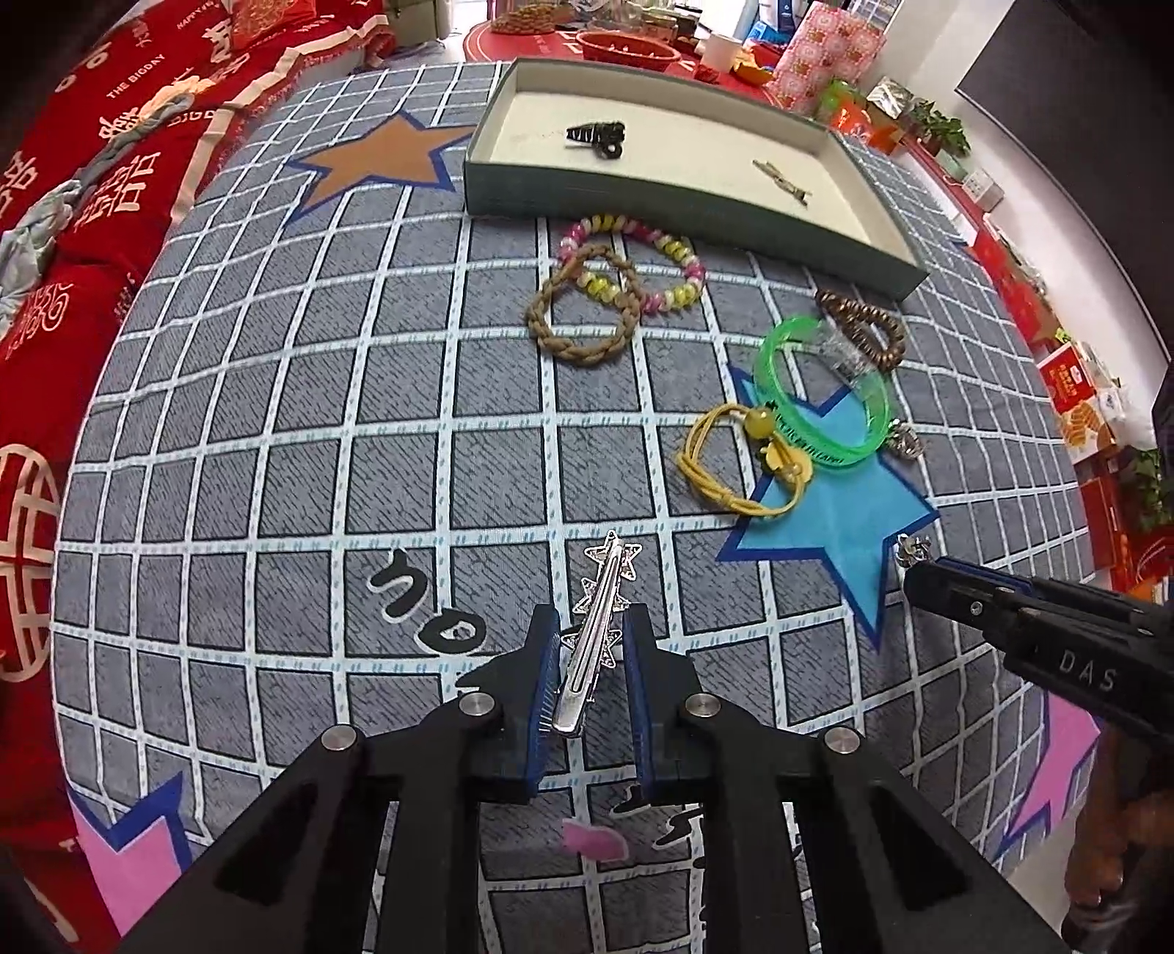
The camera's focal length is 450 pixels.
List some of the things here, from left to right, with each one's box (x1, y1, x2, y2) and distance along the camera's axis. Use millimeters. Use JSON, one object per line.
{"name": "shallow rectangular box", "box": [464, 59, 927, 300], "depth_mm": 249}
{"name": "brown braided bracelet", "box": [525, 244, 646, 366], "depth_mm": 193}
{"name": "colorful beaded bracelet", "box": [557, 214, 706, 314], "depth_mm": 192}
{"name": "black hair claw clip", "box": [566, 122, 625, 159], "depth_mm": 227}
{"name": "yellow bracelet", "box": [676, 402, 813, 517], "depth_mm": 178}
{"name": "green plastic bracelet", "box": [754, 316, 890, 468], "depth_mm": 203}
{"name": "brown braided bracelet", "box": [817, 291, 906, 374], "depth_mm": 217}

